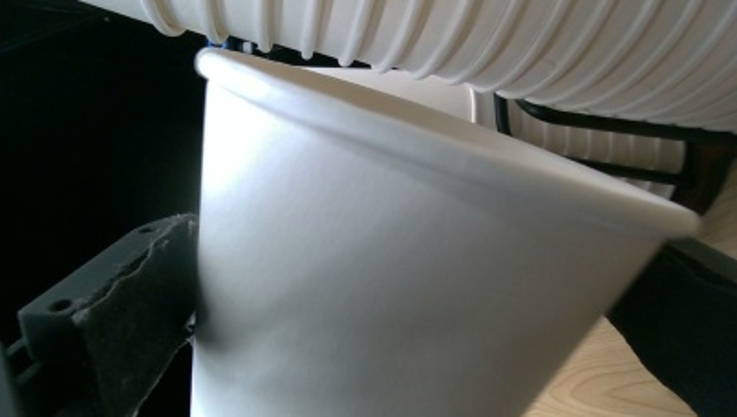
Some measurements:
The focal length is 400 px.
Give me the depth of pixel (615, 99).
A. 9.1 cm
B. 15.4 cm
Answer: B
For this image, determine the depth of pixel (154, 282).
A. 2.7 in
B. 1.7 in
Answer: A
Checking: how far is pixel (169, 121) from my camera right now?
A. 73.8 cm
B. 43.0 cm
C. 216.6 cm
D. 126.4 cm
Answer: D
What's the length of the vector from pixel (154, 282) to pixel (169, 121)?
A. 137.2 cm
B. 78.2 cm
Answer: A
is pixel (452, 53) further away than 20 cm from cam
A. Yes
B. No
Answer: B
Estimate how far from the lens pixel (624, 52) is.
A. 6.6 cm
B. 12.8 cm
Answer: B
